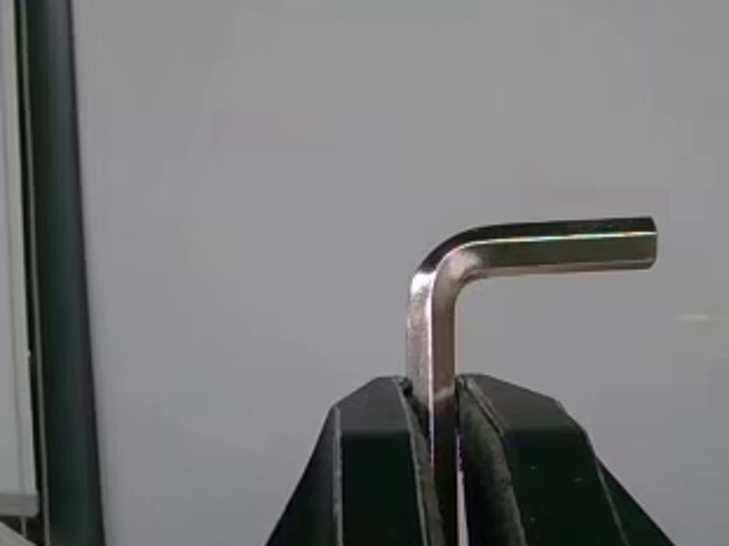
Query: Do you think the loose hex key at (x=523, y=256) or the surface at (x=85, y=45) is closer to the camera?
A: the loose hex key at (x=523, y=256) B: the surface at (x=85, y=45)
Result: A
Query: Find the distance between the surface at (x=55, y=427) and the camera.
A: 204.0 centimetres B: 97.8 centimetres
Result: B
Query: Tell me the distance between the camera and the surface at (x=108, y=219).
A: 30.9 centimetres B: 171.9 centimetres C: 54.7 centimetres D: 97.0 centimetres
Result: D
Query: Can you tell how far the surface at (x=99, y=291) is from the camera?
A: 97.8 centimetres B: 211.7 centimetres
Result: A
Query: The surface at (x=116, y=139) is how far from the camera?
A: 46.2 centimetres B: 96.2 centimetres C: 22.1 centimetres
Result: B
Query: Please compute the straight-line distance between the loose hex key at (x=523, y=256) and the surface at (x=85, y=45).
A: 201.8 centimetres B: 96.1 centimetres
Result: B
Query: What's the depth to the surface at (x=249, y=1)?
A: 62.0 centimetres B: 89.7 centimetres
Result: B
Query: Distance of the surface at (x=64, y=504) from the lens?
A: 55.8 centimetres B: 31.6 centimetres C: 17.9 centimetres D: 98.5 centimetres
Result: D
